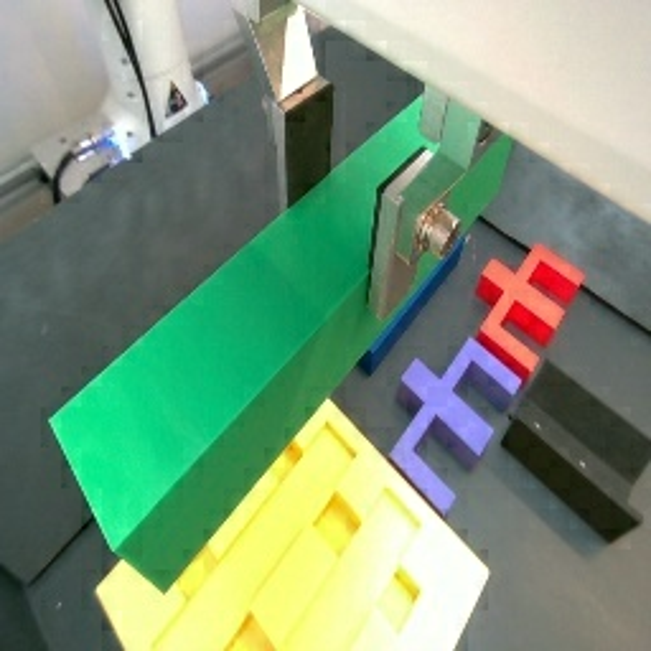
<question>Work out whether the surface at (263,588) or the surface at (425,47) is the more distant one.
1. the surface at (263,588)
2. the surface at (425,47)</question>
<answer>1. the surface at (263,588)</answer>
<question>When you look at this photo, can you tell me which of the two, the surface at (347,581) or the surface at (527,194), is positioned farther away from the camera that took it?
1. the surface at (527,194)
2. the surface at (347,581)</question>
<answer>1. the surface at (527,194)</answer>
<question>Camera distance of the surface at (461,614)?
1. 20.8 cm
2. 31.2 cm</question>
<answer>2. 31.2 cm</answer>
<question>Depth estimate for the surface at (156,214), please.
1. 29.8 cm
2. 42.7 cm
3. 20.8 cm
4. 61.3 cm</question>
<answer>2. 42.7 cm</answer>
